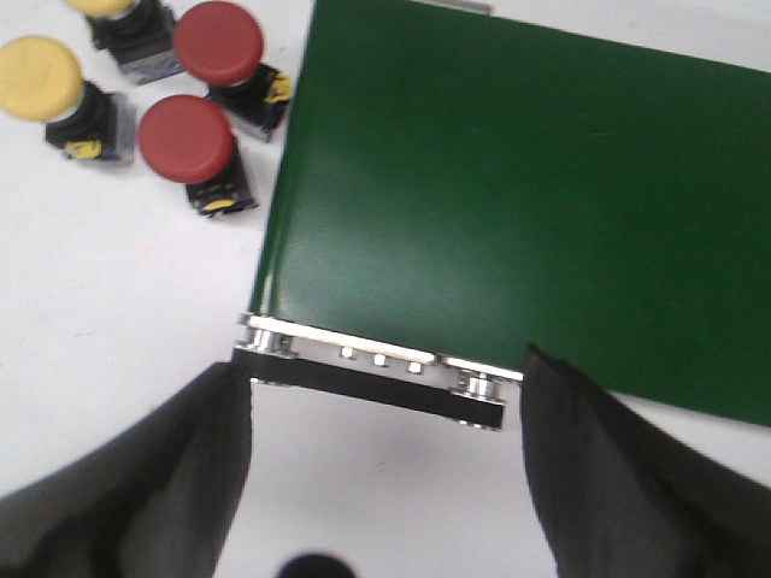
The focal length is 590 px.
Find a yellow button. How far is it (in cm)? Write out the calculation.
Position in the image: (41, 81)
Endpoints: (40, 36), (40, 119)
Size in the image = 119 - 36 = 83 px
Real size: about 3.5 cm
Distance from the camera = focal length * real size / size in the image = 590 * 3.5 / 83 = 24.9 cm
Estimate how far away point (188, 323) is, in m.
0.306
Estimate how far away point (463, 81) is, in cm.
25.6
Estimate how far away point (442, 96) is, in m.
0.255
